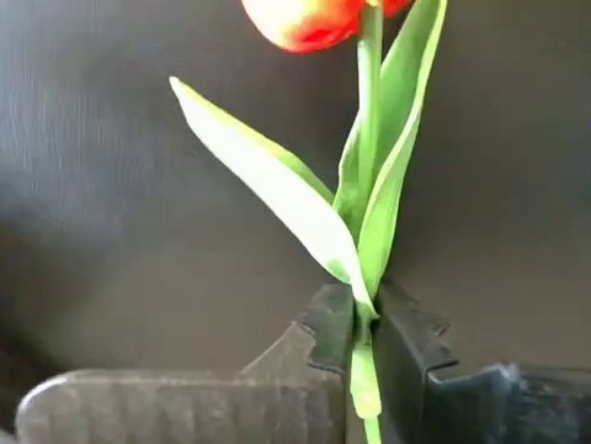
[INFO] estimated depth of point <105, 73>: 9.7 cm.
[INFO] point <212, 353> z distance from camera: 13.1 cm.
[INFO] point <394, 406> range from camera: 7.3 cm.
[INFO] lens-to-point <201, 271> distance: 11.8 cm.
[INFO] depth at point <496, 242>: 10.6 cm.
[INFO] straight-line distance point <212, 353> to point <201, 271>: 3.1 cm.
[INFO] point <20, 159> depth (from camera): 10.8 cm.
